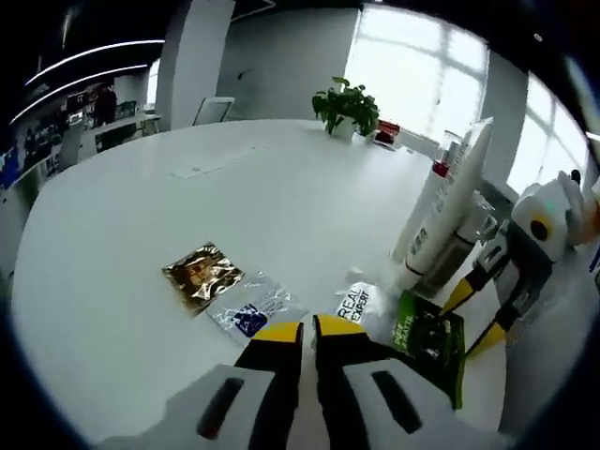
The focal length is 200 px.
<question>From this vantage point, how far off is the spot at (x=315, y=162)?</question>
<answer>48.7cm or so.</answer>
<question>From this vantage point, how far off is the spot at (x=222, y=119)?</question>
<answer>116.0cm or so.</answer>
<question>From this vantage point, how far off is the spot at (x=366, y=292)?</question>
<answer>17.8cm or so.</answer>
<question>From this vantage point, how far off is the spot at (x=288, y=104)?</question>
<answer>238.5cm or so.</answer>
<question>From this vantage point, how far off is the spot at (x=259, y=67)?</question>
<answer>225.0cm or so.</answer>
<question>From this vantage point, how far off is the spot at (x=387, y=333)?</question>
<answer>14.0cm or so.</answer>
